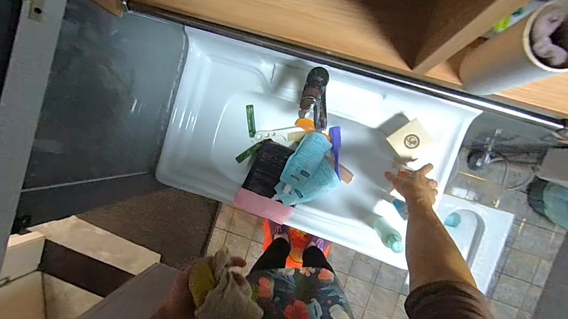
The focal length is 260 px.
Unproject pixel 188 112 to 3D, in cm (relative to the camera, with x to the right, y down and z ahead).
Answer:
(-28.8, -14.1, 79.5)

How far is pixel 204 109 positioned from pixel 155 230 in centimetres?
101.5

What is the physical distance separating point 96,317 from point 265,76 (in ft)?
4.44

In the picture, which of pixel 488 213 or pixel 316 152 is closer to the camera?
pixel 316 152

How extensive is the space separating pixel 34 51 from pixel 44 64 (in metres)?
0.02

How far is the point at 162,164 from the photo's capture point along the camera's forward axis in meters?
0.79

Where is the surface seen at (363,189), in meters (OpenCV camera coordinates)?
(0.241, 0.091, 0.806)

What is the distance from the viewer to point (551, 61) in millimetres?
207

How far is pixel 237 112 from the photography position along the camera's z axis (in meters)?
0.82

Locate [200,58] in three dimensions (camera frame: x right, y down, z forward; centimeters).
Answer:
(-24.3, -29.4, 76.8)

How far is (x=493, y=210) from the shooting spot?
1.38 metres

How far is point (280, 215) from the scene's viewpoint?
768 millimetres

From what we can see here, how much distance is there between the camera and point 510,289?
1388 mm

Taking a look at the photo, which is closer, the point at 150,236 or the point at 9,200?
the point at 9,200

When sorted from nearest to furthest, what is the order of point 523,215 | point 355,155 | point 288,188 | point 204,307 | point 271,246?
1. point 204,307
2. point 288,188
3. point 355,155
4. point 271,246
5. point 523,215

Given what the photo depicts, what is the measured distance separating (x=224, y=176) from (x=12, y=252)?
1.42m

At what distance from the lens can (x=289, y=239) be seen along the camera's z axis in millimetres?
1031

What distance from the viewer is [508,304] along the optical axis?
1.39 meters

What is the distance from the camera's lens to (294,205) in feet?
2.57

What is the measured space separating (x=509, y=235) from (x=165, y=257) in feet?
6.14

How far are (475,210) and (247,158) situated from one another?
130.7cm

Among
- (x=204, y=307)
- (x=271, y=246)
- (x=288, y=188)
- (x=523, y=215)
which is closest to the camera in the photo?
(x=204, y=307)
